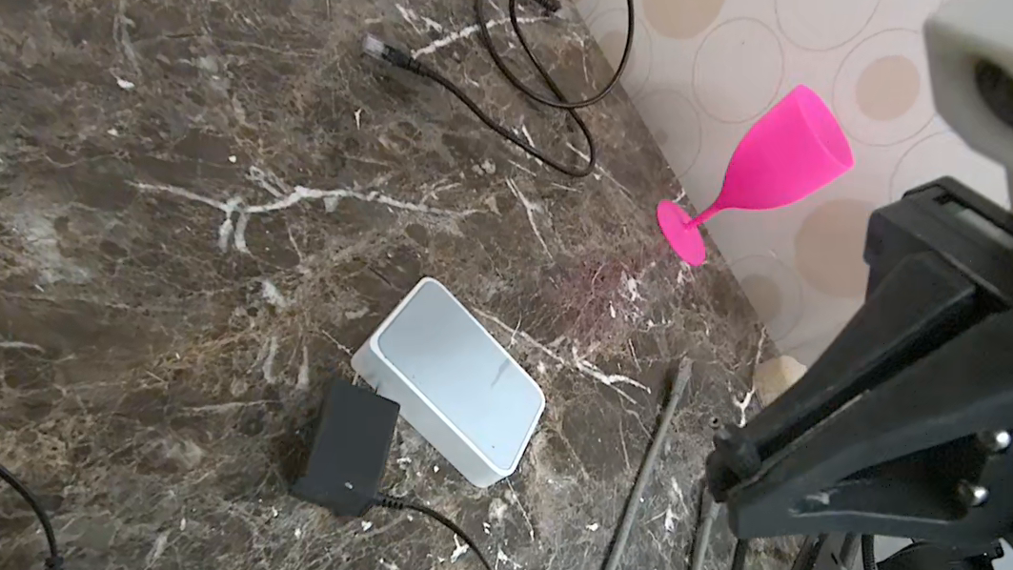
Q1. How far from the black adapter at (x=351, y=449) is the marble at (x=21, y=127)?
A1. 195 millimeters

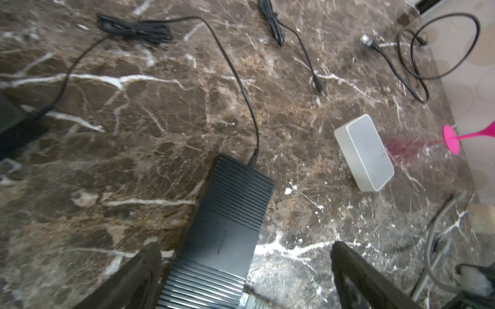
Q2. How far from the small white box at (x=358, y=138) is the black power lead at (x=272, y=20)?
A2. 209 millimeters

